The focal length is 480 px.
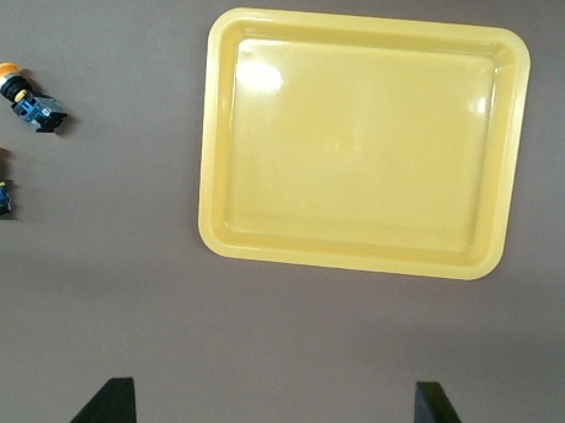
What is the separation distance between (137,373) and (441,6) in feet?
1.82

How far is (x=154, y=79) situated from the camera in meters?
0.55

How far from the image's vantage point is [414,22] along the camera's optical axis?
488mm

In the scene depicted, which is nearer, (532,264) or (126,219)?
(532,264)

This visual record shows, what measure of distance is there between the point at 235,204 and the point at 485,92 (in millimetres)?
304

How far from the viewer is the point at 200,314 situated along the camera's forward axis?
577 mm

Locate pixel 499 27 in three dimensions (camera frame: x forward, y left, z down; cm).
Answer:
(49.8, -23.2, -19.8)

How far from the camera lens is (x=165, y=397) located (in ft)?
1.96

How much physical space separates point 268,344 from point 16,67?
43.5 centimetres

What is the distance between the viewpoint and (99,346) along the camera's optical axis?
0.60 m

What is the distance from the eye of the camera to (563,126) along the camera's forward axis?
1.647 feet

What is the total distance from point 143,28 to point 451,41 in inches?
13.23

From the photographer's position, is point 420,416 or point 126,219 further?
point 126,219

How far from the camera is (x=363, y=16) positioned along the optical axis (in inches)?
20.15

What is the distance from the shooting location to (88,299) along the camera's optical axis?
59.1 centimetres

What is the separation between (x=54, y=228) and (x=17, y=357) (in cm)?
17.6

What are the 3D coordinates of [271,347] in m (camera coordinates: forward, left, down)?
(0.572, 0.013, 0.164)

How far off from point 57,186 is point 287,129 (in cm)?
28.2

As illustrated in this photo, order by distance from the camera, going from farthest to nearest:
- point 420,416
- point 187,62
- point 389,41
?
point 187,62, point 389,41, point 420,416

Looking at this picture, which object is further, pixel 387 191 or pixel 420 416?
pixel 387 191

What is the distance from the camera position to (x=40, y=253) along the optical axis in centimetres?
59.1

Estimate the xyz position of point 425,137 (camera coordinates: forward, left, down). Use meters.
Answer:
(0.520, -0.158, -0.083)

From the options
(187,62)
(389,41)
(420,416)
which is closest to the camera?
(420,416)
